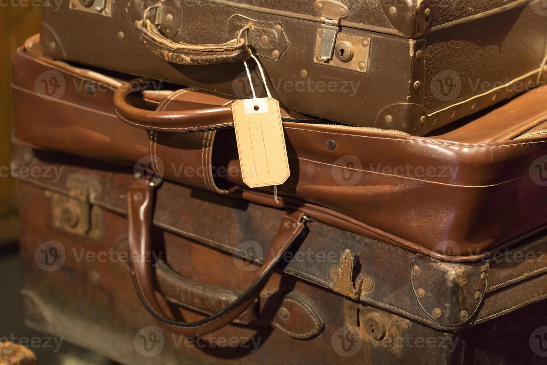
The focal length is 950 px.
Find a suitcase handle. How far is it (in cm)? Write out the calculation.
Position in the image: (145, 268)
Edges: (131, 251), (270, 276)
Size in the image = √((270 - 131)² + (276 - 251)²) = 141 px
Physical size ≈ 17.6 cm
Distance = focal length · physical size / size in the image = 950 · 17.6 / 141 = 118.6 cm
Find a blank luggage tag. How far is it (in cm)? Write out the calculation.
Position in the image: (260, 139)
Edges: (251, 54), (275, 200)
Size in the image = √((275 - 251)² + (200 - 54)²) = 148 px
Physical size ≈ 16.7 cm
Distance = focal length · physical size / size in the image = 950 · 16.7 / 148 = 107.2 cm
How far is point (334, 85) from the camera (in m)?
1.078
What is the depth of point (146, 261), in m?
1.236
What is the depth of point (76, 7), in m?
1.255
